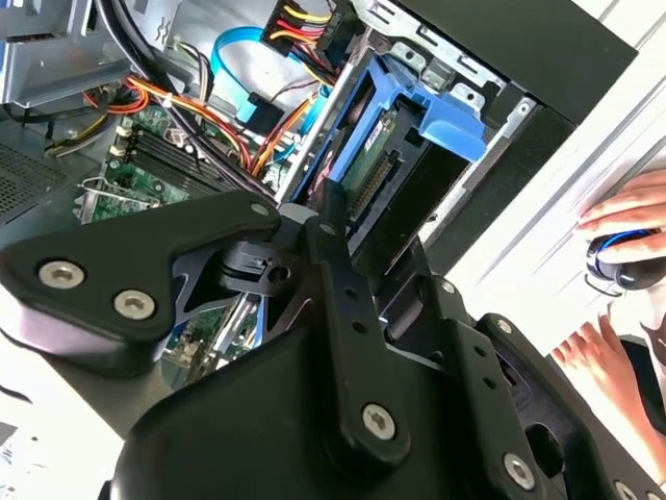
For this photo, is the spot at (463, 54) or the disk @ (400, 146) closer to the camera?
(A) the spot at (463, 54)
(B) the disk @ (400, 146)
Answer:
B
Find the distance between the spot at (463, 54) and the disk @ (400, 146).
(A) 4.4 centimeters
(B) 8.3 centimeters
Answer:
B
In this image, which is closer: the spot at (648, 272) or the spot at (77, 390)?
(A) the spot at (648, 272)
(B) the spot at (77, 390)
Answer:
B
